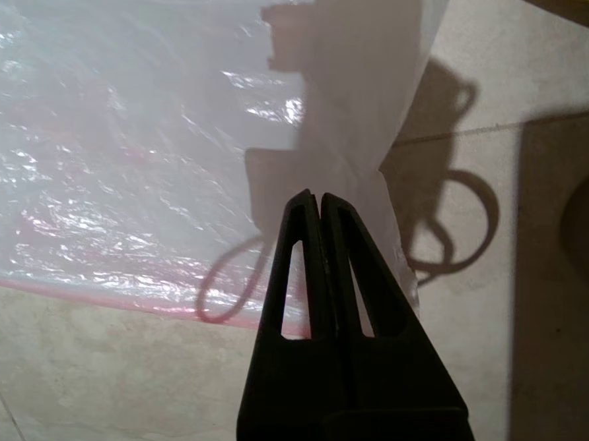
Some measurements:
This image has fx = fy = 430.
**I'm trying to figure out if the new bag near [96, 148] or the point at [505, 205] is closer to the camera. Which?**
That's the new bag near [96, 148].

**Okay, the point at [61, 440] versus the point at [214, 79]: which one's closer to the camera?**
The point at [214, 79] is closer to the camera.

**Depth-wise, which is further back, the point at [554, 405] or the point at [83, 55]?**
The point at [554, 405] is further away.

